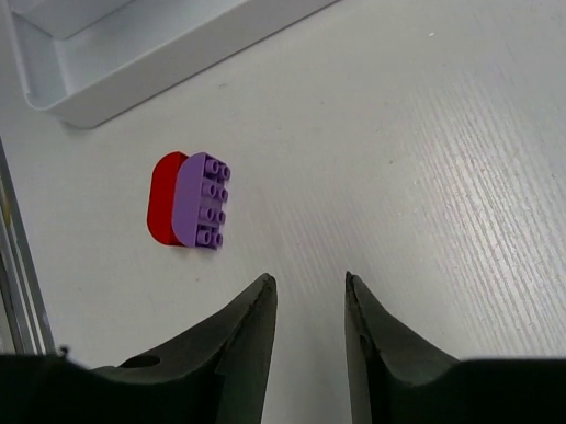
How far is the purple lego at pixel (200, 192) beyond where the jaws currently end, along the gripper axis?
11.8 centimetres
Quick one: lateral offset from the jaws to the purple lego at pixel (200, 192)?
left: 7.8 centimetres
